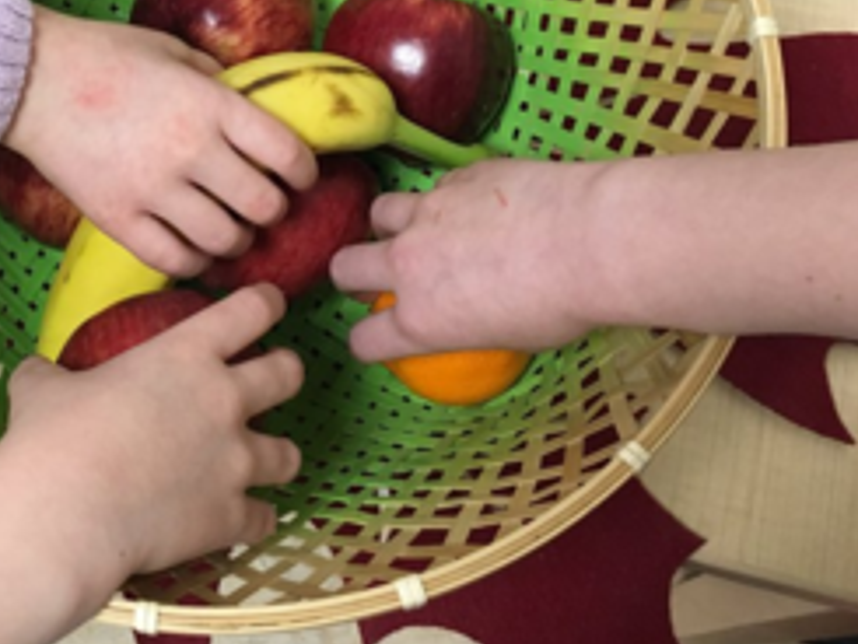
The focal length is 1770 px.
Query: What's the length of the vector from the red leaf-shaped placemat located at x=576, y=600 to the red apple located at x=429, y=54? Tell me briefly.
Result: Best guess: 23.0 centimeters.
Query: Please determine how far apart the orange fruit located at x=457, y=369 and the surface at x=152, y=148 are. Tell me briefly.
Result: About 15.0 centimeters, straight-line.
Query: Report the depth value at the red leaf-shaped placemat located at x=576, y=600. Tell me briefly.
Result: Depth: 71.0 centimeters.
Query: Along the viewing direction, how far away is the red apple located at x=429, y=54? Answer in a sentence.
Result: It's roughly 75.3 centimeters from the lens.
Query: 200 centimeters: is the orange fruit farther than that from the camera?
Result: No.
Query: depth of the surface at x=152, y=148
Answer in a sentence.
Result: It's roughly 68.4 centimeters from the lens.
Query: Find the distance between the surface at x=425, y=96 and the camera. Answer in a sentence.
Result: That's 75.9 centimeters.
